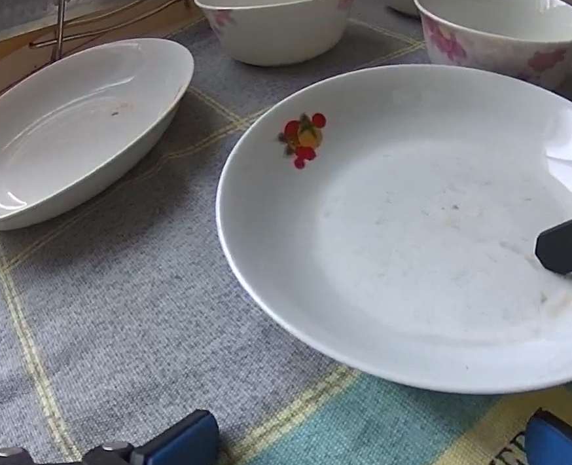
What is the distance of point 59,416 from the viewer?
16.5cm

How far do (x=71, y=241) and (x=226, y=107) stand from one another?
0.408 feet

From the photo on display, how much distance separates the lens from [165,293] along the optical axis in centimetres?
20.0

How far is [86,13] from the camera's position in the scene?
349mm

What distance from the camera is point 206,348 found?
178 millimetres

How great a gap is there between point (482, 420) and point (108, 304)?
15.6 cm

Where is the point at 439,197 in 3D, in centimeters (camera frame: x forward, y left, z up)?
(20.9, -6.7, 1.6)

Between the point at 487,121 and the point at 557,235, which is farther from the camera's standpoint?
the point at 487,121

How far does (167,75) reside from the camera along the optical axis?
11.64 inches

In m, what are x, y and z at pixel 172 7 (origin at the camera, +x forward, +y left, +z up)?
(0.401, 0.108, 0.203)

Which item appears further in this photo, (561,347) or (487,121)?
(487,121)

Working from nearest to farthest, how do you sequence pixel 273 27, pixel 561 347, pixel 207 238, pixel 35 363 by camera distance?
1. pixel 561 347
2. pixel 35 363
3. pixel 207 238
4. pixel 273 27

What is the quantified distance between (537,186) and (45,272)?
0.239 metres

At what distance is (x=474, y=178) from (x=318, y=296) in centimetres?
9.9

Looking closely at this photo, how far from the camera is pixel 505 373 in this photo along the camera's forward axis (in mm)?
128

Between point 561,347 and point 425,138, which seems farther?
point 425,138

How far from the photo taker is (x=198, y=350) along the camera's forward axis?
178 millimetres

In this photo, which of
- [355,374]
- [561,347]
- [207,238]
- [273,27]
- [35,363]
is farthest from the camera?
[273,27]

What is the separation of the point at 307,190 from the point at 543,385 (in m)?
0.134

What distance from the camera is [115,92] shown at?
0.322m

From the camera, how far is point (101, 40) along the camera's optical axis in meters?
0.385

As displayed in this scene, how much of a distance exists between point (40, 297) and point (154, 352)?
0.243ft

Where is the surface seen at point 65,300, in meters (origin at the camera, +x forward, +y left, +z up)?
(0.206, 0.102, -0.028)
